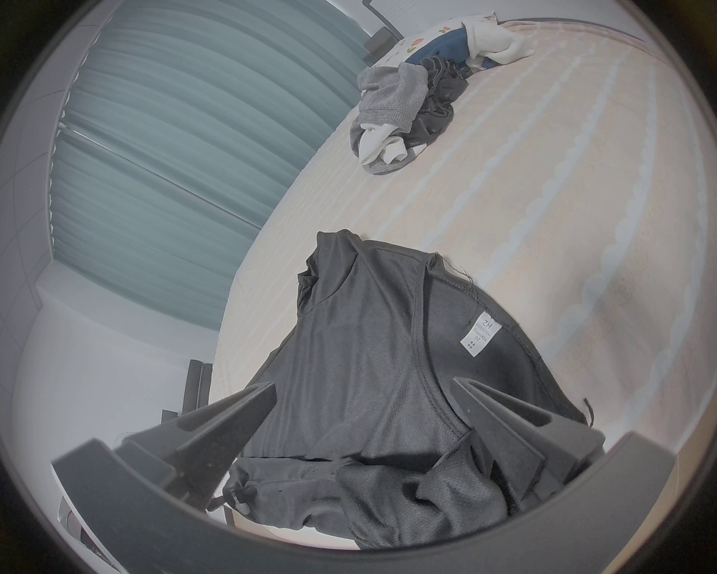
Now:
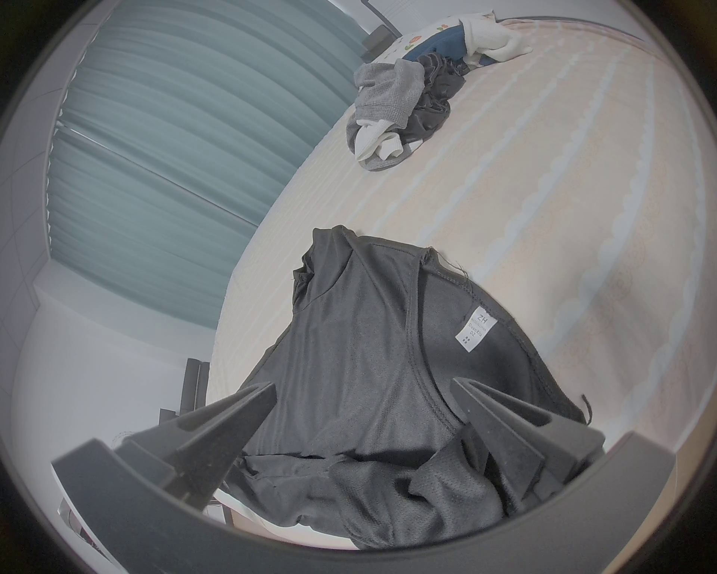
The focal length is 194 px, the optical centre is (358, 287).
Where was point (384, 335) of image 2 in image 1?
[389, 339]
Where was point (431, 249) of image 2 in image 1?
[437, 254]
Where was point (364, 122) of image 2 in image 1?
[368, 125]
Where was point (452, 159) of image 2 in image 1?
[456, 164]
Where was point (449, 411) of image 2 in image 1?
[454, 415]
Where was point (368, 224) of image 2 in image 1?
[372, 228]
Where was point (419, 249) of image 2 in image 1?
[425, 254]
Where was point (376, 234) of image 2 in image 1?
[381, 238]
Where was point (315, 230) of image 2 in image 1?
[319, 233]
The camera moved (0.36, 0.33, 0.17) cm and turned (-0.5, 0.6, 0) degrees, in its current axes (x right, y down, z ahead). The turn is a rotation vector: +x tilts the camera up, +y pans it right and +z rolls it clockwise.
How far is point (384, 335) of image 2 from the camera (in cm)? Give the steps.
Same point in image 1: (389, 339)
Lens distortion: small
Corrected for the turn = (389, 339) rotated by (0.5, -0.6, 0) degrees = (387, 337)
Shift in x = 387 − 384 = 3 px, too small to triangulate
Depth ≈ 18.2 cm
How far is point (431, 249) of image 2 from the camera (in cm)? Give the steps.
Same point in image 1: (437, 254)
Lens distortion: small
Corrected for the turn = (437, 254) rotated by (0.5, -0.6, 0) degrees = (435, 252)
Shift in x = 435 − 431 = 4 px, too small to triangulate
Depth ≈ 16.8 cm
